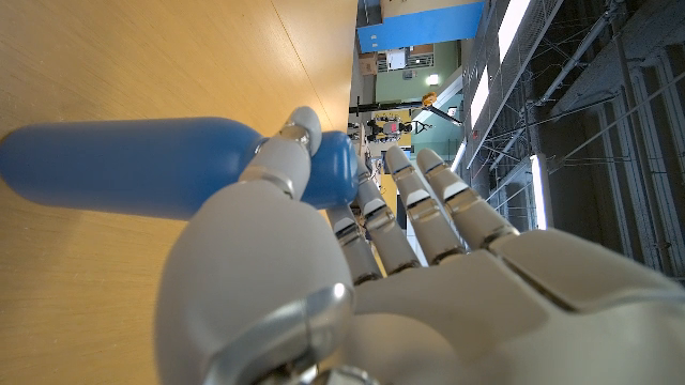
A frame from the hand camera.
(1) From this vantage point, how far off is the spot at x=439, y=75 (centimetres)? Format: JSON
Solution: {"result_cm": 523.6}
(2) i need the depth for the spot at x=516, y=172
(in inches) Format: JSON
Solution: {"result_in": 165.1}
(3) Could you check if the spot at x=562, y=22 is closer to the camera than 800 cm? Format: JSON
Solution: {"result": true}
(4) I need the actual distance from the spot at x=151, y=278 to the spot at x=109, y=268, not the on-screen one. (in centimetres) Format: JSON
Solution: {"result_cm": 4.8}
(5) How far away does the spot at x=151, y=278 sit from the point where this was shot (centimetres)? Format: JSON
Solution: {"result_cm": 29.2}
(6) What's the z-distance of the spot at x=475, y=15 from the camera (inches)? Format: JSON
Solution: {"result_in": 185.7}
